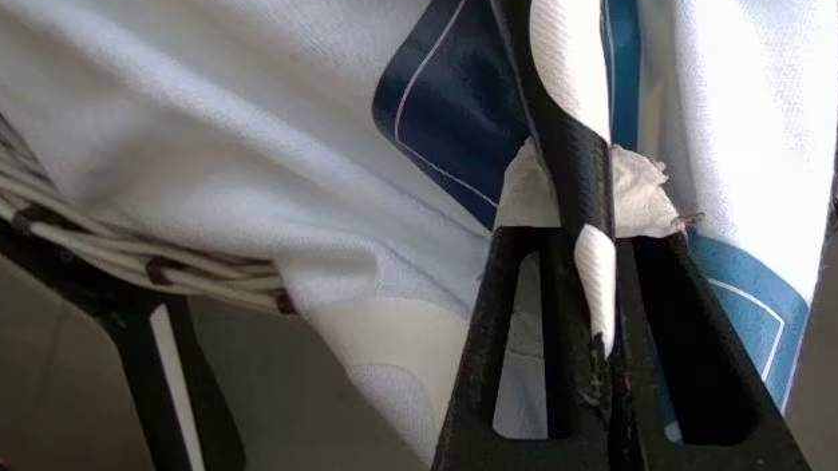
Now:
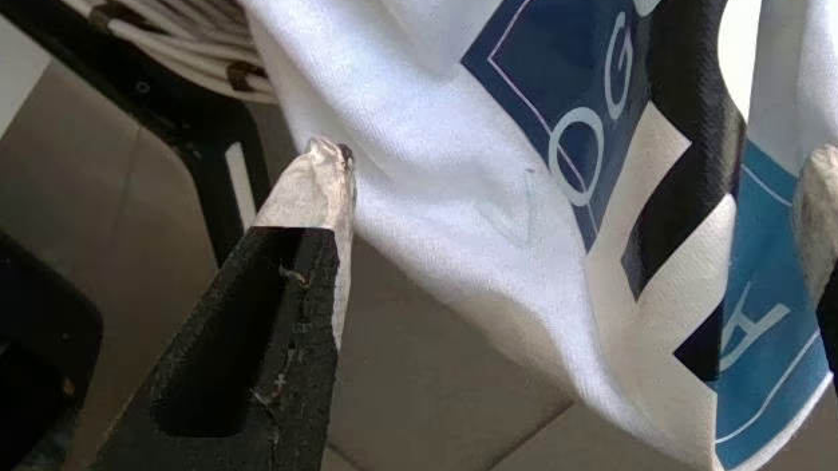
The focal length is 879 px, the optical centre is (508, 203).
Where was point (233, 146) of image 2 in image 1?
[158, 309]
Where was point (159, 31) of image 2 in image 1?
[79, 229]
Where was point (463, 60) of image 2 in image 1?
moved
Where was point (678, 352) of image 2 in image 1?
moved
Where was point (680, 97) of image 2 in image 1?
moved
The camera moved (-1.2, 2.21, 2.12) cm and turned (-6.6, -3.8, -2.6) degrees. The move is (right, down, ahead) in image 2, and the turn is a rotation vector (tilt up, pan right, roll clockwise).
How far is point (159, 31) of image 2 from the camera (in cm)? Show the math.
In image 1: (79, 229)
Lens distortion: small
Corrected for the turn = (79, 229) rotated by (6.6, 3.8, 2.6) degrees = (149, 111)
Shift in y = 111 - 31 = 80 px
Pixels from centre = 111 - 203 = -92 px
Depth = (focal length · move down - pixels from centre · move ahead) / shift = (879 · 2.21 - (-92) · 2.12) / 80 = (1942.59 - (-195.04)) / 80 = 2137.63 / 80 = 26.7 cm
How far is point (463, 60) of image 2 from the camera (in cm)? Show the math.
In image 1: it moved, so can't triangulate
Depth ≈ 15.0 cm
